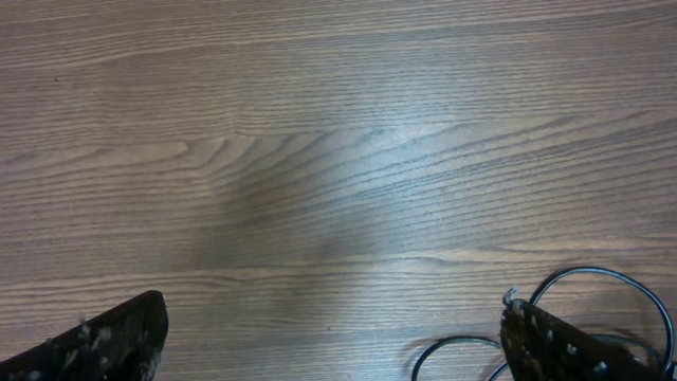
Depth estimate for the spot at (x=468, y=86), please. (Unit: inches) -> 12.9
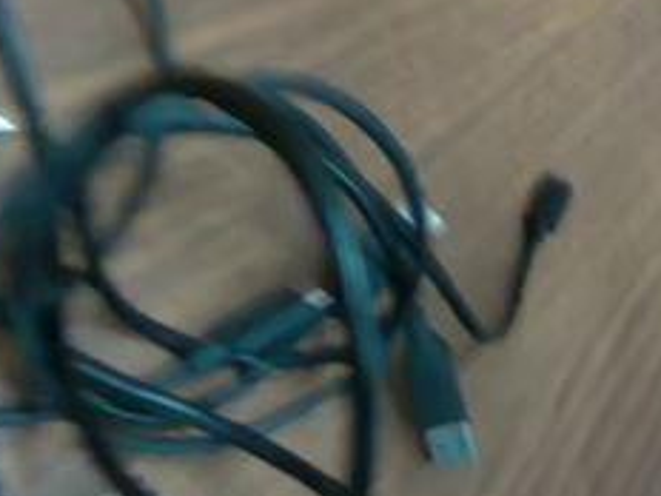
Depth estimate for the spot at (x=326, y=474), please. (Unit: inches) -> 9.6
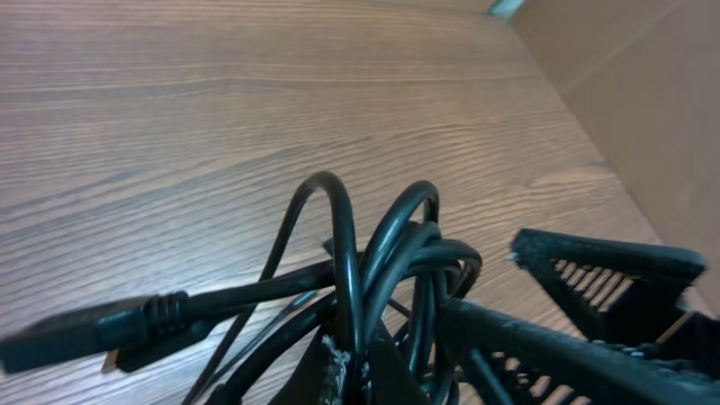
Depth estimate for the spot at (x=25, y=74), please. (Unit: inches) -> 12.8
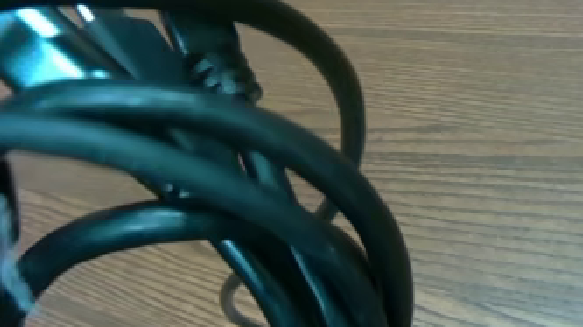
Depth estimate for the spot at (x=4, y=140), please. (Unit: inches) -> 2.6
